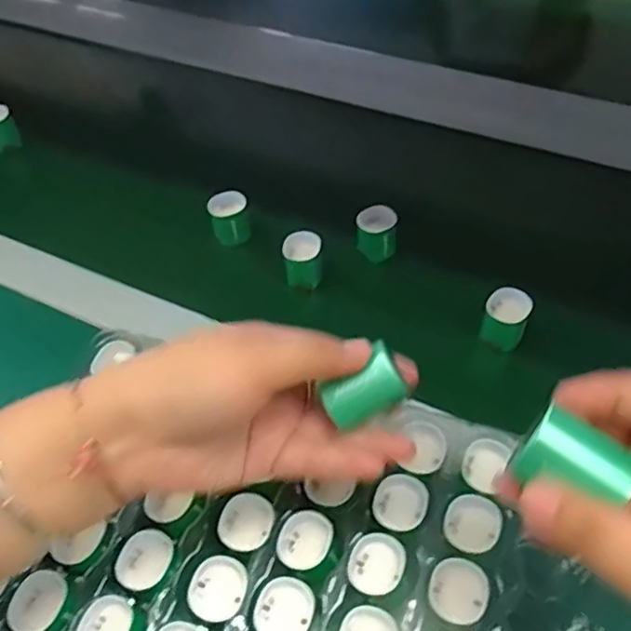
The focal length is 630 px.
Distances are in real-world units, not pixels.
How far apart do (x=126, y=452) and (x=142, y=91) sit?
4.145 feet

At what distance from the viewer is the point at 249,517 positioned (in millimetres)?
353

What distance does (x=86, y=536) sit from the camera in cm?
36.0

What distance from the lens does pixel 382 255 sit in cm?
50.5

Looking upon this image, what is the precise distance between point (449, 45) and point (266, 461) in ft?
2.742

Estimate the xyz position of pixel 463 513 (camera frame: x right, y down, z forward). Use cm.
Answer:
(8.0, 10.7, 34.3)

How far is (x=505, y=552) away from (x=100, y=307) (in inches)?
14.46

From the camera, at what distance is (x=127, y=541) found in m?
0.340

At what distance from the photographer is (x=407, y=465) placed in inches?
14.08

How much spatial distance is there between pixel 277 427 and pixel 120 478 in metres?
0.075

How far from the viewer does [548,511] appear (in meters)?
0.213

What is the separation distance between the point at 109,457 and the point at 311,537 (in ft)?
0.443

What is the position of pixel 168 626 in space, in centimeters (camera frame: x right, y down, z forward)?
(-7.3, 15.5, 31.4)

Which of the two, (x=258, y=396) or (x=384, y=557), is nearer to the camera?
(x=258, y=396)

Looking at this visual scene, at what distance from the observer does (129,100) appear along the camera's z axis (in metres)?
1.370

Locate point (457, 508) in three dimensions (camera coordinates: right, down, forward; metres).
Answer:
(0.077, 0.105, 0.345)

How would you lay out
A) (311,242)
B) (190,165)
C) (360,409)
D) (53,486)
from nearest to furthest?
1. (53,486)
2. (360,409)
3. (311,242)
4. (190,165)

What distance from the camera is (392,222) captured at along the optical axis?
493mm

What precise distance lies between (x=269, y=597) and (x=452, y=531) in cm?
10.3

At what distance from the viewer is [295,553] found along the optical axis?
343 mm

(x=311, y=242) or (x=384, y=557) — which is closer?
(x=384, y=557)

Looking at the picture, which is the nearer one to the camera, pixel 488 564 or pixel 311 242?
pixel 488 564

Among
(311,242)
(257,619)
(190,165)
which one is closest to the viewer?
(257,619)
